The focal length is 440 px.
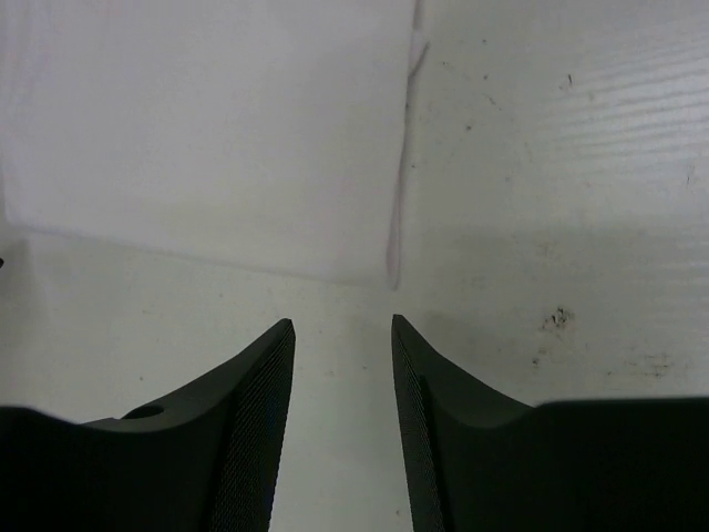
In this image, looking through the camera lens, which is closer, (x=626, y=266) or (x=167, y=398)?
(x=167, y=398)

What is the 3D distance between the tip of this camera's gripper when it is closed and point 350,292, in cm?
4.7

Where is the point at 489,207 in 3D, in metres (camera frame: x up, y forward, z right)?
(0.023, 0.159, 0.048)

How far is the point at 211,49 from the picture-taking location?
22.0cm

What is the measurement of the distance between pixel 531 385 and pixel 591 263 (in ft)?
0.16

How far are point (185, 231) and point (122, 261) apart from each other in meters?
0.07

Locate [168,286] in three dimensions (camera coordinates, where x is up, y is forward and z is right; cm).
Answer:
(-1.0, 26.3, -11.3)

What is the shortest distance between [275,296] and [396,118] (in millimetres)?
103

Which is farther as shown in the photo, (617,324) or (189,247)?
(189,247)

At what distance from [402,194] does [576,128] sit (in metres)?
0.07

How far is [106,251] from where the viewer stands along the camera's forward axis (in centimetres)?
29.4

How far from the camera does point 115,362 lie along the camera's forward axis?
12.05 inches

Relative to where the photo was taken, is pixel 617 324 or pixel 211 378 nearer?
pixel 211 378

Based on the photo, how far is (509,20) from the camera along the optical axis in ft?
0.48

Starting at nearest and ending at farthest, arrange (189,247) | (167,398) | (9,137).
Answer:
(167,398), (189,247), (9,137)

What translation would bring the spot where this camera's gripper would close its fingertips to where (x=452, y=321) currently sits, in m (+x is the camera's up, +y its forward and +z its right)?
(-0.001, 0.023, 0.043)

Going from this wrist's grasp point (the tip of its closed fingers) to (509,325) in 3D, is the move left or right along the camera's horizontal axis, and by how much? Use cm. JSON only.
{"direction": "right", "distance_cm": 6.1}

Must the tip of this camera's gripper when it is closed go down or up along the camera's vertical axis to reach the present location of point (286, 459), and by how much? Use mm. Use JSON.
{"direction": "down", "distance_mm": 81}

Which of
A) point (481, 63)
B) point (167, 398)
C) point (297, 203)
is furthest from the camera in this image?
point (297, 203)

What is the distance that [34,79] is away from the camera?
1.035 ft

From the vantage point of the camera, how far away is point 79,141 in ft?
0.97

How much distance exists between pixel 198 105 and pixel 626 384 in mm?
231

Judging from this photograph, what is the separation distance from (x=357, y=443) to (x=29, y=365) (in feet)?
1.13

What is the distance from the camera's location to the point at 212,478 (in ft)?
0.21

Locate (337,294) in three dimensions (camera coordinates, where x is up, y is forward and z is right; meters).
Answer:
(-0.011, 0.199, -0.009)

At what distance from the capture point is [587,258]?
0.14 metres

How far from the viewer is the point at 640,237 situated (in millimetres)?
135
